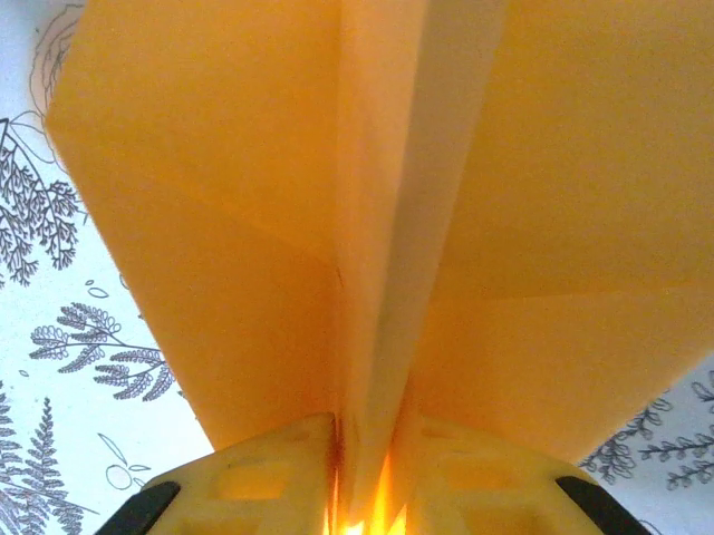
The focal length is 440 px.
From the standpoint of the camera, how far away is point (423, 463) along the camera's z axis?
6.7 centimetres

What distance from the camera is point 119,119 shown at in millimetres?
100

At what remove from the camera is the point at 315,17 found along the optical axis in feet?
0.287

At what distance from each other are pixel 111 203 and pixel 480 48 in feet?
0.292

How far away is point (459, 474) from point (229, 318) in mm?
59

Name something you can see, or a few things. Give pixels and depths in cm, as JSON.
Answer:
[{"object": "slim yellow-orange paper plane", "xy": [279, 201], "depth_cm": 9.5}]

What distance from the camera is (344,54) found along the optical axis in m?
0.086

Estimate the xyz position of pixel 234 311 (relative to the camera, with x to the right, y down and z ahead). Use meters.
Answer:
(-0.028, 0.010, 0.099)

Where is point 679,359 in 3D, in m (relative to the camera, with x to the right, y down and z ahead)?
(0.060, 0.017, 0.081)

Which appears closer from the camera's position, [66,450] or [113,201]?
[113,201]

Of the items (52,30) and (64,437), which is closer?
(52,30)

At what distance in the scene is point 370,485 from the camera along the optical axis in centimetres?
7.6

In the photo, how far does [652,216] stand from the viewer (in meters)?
0.079

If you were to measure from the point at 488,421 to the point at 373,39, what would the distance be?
0.076 metres

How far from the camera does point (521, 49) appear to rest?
0.262 ft

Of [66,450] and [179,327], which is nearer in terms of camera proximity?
[179,327]

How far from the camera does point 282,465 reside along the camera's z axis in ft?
0.230
